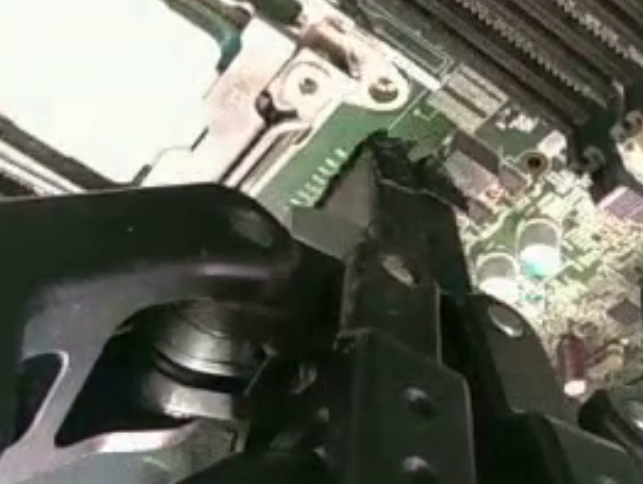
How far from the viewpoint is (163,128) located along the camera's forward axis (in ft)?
0.610

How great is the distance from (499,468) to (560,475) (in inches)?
0.44

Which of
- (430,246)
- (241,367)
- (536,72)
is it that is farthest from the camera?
(536,72)

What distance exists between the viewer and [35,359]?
9.3cm

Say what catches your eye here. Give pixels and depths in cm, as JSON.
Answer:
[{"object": "silver cpu cover", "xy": [278, 79], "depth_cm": 17.6}]

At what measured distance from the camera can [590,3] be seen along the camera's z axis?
15.7cm

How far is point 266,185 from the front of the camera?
196mm

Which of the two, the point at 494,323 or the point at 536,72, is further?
the point at 536,72

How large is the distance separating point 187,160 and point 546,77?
70 millimetres

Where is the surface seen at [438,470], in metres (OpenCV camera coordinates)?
(0.010, 0.019, 0.082)

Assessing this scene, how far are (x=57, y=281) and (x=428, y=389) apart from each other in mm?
35

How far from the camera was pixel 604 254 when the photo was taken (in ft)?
0.645

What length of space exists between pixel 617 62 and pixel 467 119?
2.9 cm

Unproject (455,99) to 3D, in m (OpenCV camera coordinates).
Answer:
(0.025, -0.026, 0.179)

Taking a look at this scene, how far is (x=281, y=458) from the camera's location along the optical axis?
85 millimetres

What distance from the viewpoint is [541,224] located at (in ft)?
0.633

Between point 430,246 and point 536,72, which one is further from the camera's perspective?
point 536,72

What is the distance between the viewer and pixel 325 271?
12.1cm
